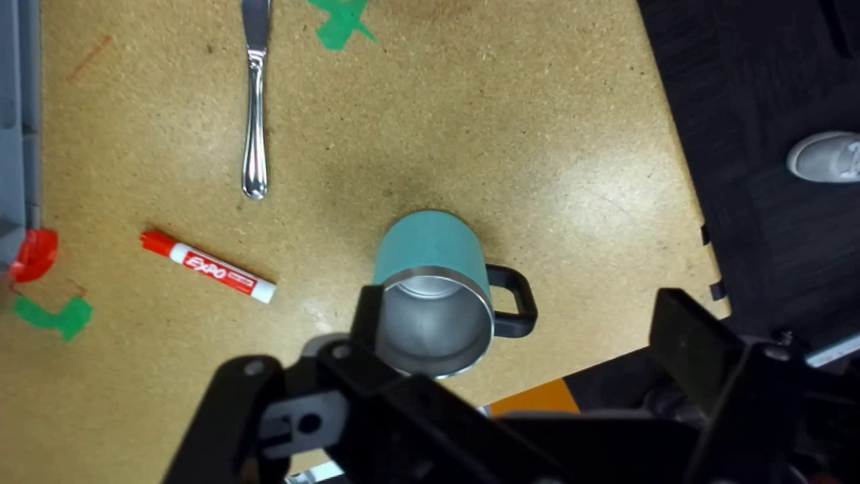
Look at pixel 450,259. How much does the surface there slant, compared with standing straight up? 1°.
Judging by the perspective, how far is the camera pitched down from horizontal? 63°.
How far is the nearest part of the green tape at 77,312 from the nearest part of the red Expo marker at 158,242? 4.7 in.
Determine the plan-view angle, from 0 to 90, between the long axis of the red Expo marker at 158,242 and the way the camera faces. 65°.
